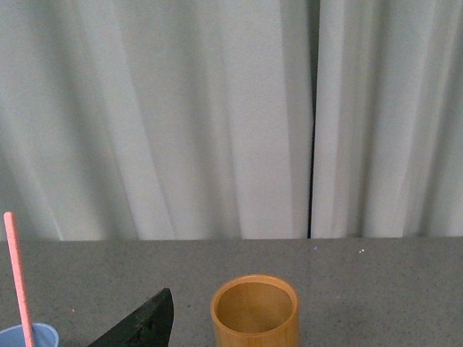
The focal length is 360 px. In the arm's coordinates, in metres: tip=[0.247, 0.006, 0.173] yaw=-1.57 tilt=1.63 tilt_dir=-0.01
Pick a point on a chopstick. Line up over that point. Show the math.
Chopstick: at (19, 286)
Where the gripper would land: below the picture
Gap right in the picture ≈ -0.257 m
Gap up in the picture ≈ 0.186 m
Picture right, in the arm's axes = (cos(yaw), sin(yaw)) = (cos(-1.57), sin(-1.57)) = (0.001, -1.000)
Picture up, in the arm's axes = (-sin(yaw), cos(yaw)) = (1.000, 0.001)
Move = gap right * picture right + gap up * picture up = -0.257 * (0.001, -1.000) + 0.186 * (1.000, 0.001) = (0.186, 0.257) m
Target = tip + move = (0.247, 0.006) + (0.186, 0.257) = (0.433, 0.263) m
Distance to move = sqrt(0.186^2 + 0.257^2) = 0.317 m
Lined up before the move (within 0.02 m)? 0.317 >= 0.02, so no
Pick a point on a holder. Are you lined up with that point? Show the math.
Holder: at (256, 345)
Where the gripper would land: below the picture
Gap right in the picture ≈ -0.034 m
Gap up in the picture ≈ 0.141 m
Picture right, in the arm's axes = (cos(yaw), sin(yaw)) = (cos(-1.57), sin(-1.57)) = (0.001, -1.000)
Picture up, in the arm's axes = (-sin(yaw), cos(yaw)) = (1.000, 0.001)
Move = gap right * picture right + gap up * picture up = -0.034 * (0.001, -1.000) + 0.141 * (1.000, 0.001) = (0.141, 0.034) m
Target = tip + move = (0.247, 0.006) + (0.141, 0.034) = (0.388, 0.040) m
Distance to move = sqrt(0.141^2 + 0.034^2) = 0.145 m
Lined up (within 0.02 m)? 0.145 >= 0.02, so no
